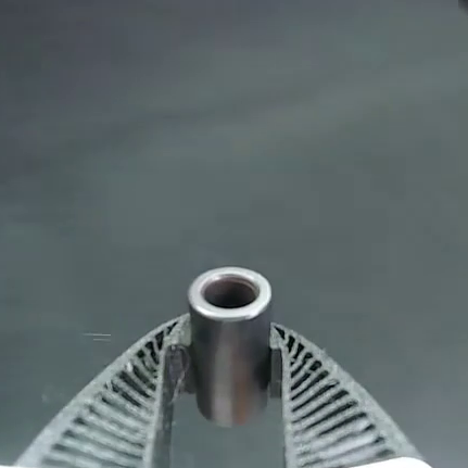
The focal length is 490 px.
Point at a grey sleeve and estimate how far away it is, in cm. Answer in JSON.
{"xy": [227, 336], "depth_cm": 11.3}
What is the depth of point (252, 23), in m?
0.359
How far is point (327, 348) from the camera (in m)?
0.248
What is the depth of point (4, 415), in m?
0.198
